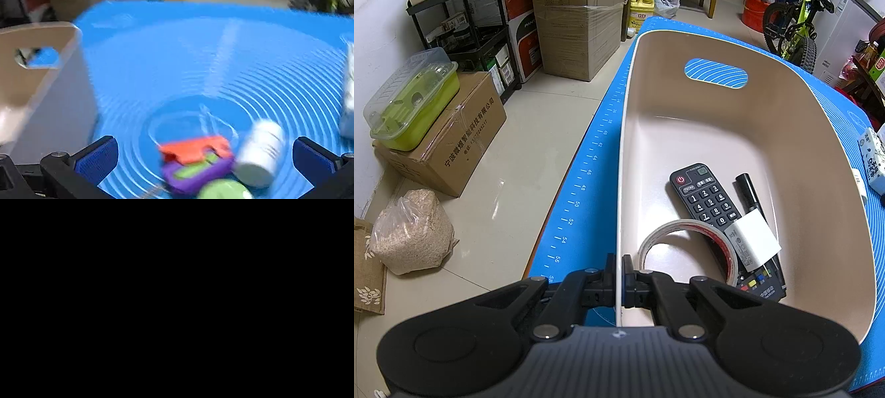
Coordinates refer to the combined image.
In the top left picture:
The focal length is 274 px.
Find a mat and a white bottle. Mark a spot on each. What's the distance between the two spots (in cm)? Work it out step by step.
Mat: at (229, 53), depth ≈ 42.2 cm
White bottle: at (260, 154), depth ≈ 23.2 cm
Difference in the image plane ≈ 10.6 cm
Depth difference = 42.2 − 23.2 = 19.0 cm
Total distance = √(difference in the image plane² + depth difference²) = √(10.6² + 19.0²) = 21.8 cm
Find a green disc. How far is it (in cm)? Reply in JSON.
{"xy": [225, 197], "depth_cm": 22.0}
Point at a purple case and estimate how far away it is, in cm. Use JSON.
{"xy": [196, 174], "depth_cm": 23.9}
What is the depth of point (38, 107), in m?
0.18
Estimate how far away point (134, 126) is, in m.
0.32
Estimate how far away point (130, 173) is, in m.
0.26
